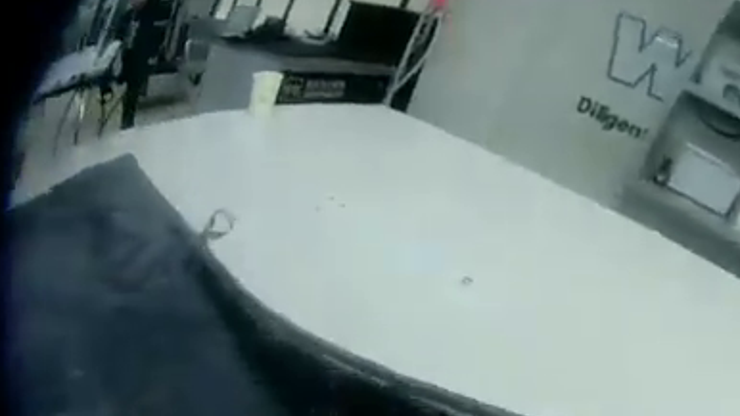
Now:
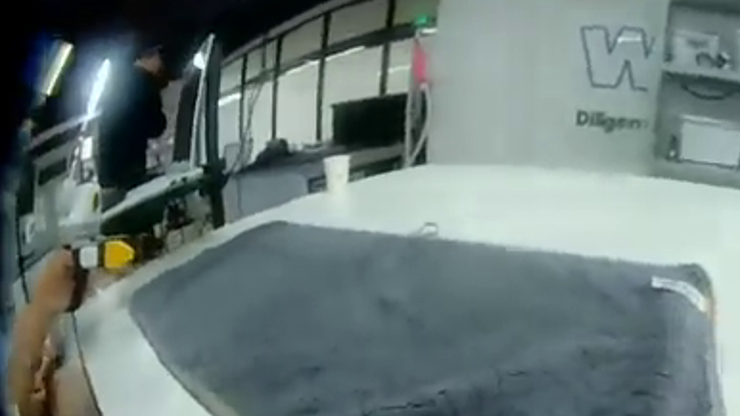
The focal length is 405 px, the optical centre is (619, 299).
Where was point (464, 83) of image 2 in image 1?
[480, 26]
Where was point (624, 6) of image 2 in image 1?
[673, 9]
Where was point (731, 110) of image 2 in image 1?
[738, 154]
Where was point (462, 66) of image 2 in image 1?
[486, 8]
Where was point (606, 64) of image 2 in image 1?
[632, 60]
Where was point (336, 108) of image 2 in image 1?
[354, 5]
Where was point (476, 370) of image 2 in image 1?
out of view
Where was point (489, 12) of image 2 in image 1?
out of view
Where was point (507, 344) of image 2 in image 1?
out of view
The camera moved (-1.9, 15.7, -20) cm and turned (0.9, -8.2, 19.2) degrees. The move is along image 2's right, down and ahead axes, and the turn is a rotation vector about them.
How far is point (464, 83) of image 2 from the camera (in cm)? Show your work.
Same point in image 1: (480, 26)
Lens distortion: too large to triangulate
Depth ≈ 245.2 cm
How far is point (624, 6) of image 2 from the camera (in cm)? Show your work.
Same point in image 1: (673, 9)
Lens distortion: too large to triangulate
Depth ≈ 225.2 cm
